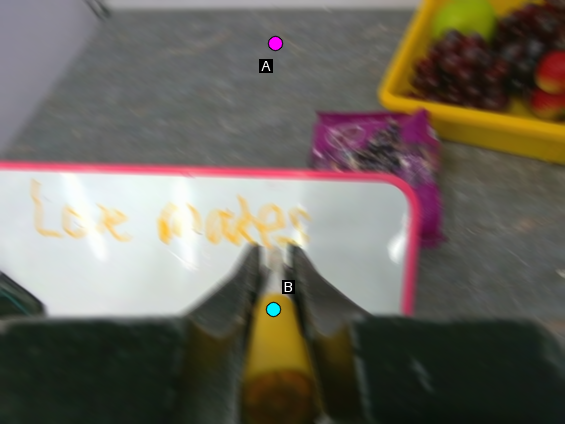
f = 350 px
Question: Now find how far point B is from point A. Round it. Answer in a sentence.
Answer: It's about 58 cm.

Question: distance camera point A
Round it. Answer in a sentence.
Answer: It's roughly 58 cm from the lens.

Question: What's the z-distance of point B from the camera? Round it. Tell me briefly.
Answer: About 9 cm from the camera.

